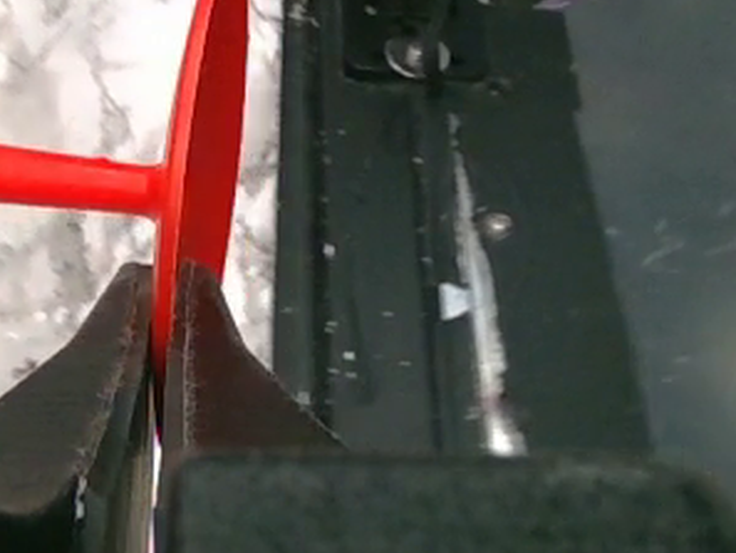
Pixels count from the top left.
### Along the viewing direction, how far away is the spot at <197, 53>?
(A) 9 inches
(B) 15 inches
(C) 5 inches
C

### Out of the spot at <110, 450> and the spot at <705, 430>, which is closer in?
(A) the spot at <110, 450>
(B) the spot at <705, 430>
A

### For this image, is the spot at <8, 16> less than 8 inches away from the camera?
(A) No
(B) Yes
A

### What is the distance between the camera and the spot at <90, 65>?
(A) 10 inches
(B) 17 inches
B

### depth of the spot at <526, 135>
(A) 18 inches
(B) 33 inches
A

